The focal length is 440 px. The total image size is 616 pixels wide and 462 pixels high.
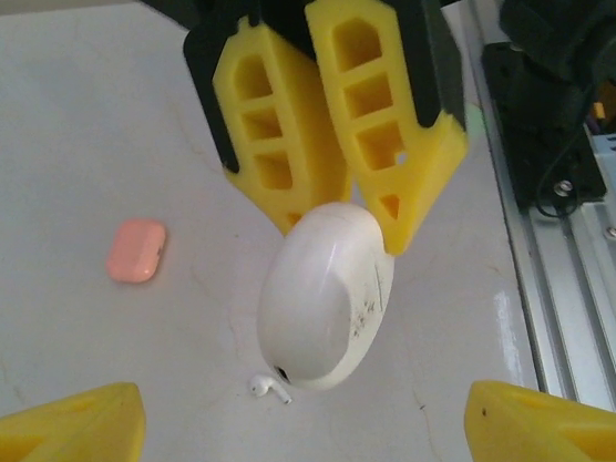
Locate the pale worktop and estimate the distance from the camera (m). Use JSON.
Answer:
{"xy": [42, 122], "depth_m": 0.495}

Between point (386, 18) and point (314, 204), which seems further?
point (314, 204)

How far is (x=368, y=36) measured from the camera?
101 millimetres

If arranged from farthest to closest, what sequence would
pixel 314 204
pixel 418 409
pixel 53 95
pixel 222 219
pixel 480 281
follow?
pixel 53 95
pixel 222 219
pixel 480 281
pixel 418 409
pixel 314 204

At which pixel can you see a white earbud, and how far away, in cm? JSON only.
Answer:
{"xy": [269, 383], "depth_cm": 31.7}

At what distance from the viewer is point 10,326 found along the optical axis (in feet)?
1.207

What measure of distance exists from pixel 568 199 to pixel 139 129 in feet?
1.385

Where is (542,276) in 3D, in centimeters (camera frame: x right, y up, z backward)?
(18.3, -3.6, -34.2)

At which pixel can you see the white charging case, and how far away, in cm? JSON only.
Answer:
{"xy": [325, 299], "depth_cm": 9.3}

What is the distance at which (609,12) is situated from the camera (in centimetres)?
28.5

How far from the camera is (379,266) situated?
0.108 m

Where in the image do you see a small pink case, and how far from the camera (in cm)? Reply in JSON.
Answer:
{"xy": [136, 250], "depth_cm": 36.9}

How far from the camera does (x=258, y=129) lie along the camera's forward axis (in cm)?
11.9

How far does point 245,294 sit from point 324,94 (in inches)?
10.19

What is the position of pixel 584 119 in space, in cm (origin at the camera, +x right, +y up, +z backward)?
(23.6, 9.6, -37.8)

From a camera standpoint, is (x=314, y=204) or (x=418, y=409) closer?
(x=314, y=204)

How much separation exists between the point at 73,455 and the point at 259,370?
26.9 cm

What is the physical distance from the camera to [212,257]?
38.1 cm

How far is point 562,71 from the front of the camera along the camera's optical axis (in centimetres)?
31.7

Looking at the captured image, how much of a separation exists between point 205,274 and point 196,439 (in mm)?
131

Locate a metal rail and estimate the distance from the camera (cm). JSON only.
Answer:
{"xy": [563, 310], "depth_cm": 32.6}

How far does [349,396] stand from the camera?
31.2 cm
